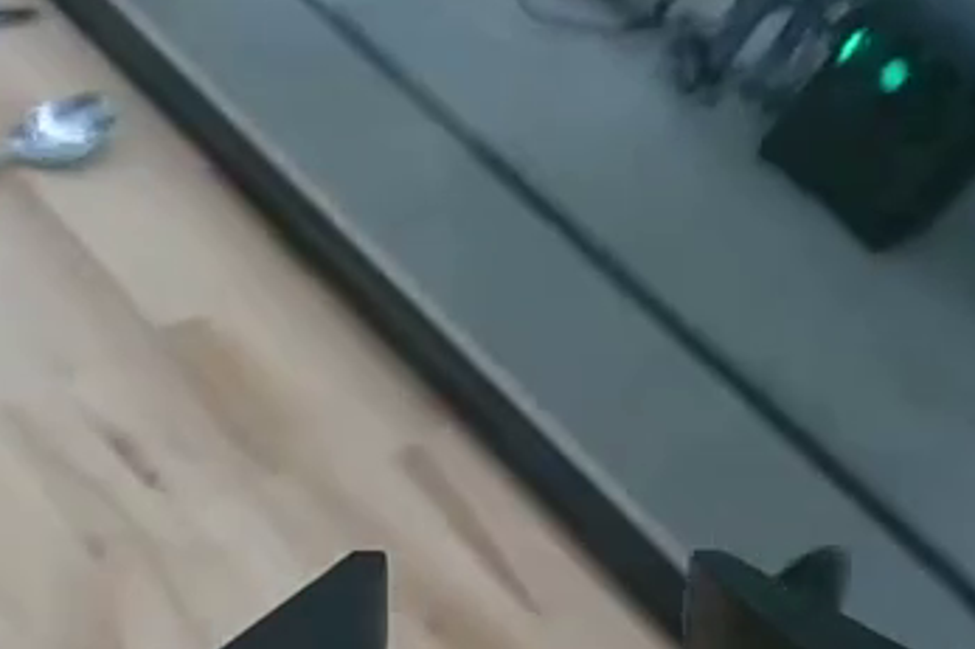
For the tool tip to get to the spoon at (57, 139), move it 21 cm left, 3 cm up and 39 cm forward.
